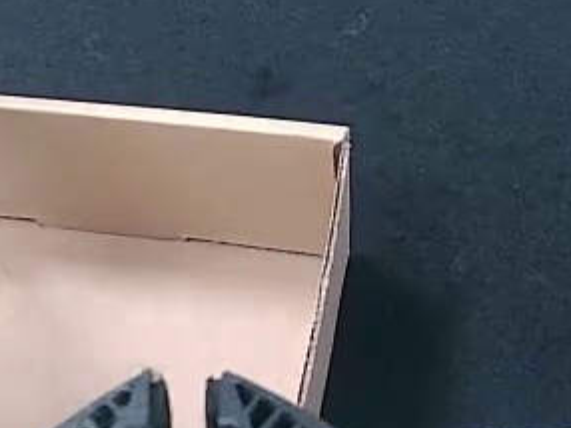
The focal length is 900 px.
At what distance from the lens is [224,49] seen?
33.0cm

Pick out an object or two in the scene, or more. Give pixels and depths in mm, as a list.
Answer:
- box floor [116, 325]: 278 mm

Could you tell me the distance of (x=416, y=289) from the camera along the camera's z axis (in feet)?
0.86

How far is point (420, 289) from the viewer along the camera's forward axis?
0.858ft

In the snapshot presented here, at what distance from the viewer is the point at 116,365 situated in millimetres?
270

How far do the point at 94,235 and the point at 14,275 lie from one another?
29 mm

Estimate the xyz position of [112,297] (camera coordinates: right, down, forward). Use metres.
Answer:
(-0.055, 0.026, 0.285)

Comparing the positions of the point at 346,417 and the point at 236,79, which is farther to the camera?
the point at 236,79

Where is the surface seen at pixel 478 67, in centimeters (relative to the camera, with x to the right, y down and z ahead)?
(6.5, -5.0, 31.3)

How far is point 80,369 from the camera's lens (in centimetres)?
27.0

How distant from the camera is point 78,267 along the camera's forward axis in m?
0.29

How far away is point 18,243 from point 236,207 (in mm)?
78

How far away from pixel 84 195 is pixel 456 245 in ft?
0.38

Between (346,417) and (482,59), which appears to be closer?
(346,417)

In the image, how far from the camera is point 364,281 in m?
0.27

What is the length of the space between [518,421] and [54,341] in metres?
0.14

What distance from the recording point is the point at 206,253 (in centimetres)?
29.2
